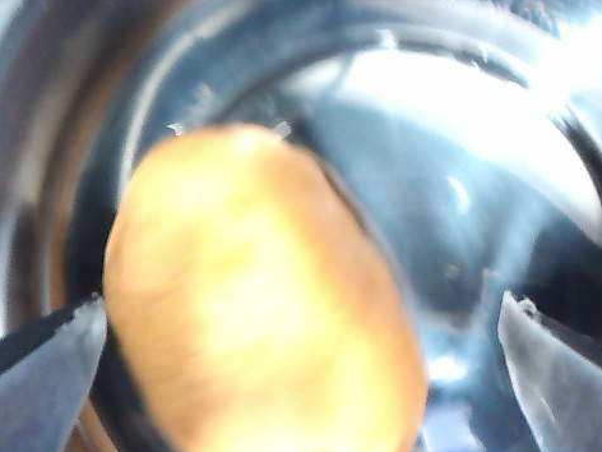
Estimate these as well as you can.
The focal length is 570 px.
Input: Distance of the potato located at column 260, row 318 from the lens?
a. 101mm
b. 177mm
Output: a
Input: closer to camera: the point at column 555, row 44 or the point at column 301, row 266?
a. the point at column 301, row 266
b. the point at column 555, row 44
Output: a
Input: Which object has the greater depth, the point at column 260, row 174 or the point at column 347, row 56?
a. the point at column 260, row 174
b. the point at column 347, row 56
Output: b
Input: What is the true 3D distance from the potato located at column 260, row 318 to the point at column 347, row 56?
a. 163mm
b. 70mm
c. 107mm
d. 250mm
Output: c
Input: Which one is farther, camera-wise: the point at column 59, row 363 or the point at column 404, row 55?
a. the point at column 59, row 363
b. the point at column 404, row 55
Output: b
Input: Tell me the distance from the camera to the point at column 268, row 167.
a. 214mm
b. 105mm
Output: b
Input: Estimate the true distance between the point at column 59, row 363 and the point at column 301, row 266.
a. 26mm
b. 42mm
Output: b
